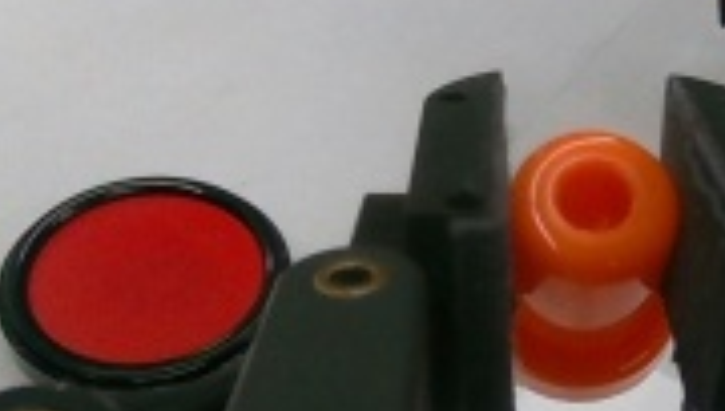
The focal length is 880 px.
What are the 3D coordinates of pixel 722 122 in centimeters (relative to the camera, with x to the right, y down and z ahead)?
(3.9, -0.9, 9.1)

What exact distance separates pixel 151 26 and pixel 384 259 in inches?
10.50

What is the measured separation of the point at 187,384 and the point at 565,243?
0.450ft

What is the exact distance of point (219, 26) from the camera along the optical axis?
32.9 cm

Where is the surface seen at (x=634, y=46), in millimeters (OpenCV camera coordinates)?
(110, -65, 344)

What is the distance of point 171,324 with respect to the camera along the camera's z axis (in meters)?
0.221

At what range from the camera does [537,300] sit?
98 mm

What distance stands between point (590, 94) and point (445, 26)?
0.207ft

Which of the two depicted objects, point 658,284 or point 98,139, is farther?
point 98,139

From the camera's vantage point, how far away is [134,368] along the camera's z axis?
21.1 cm

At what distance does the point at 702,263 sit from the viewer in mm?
85

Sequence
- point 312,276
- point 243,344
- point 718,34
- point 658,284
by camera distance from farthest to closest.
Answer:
1. point 718,34
2. point 243,344
3. point 658,284
4. point 312,276

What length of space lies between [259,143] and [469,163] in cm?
20.4

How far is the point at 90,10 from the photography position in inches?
12.91

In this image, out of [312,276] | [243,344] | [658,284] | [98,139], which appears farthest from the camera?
[98,139]

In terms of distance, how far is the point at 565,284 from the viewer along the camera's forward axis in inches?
3.71

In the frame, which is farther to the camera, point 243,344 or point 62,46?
point 62,46

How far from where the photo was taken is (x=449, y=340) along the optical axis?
0.081m

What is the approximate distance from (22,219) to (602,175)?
0.654 feet

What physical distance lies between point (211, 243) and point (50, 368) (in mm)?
50

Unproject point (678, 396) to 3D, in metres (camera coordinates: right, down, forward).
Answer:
(0.086, 0.052, 0.226)

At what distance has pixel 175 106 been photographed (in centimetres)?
29.5
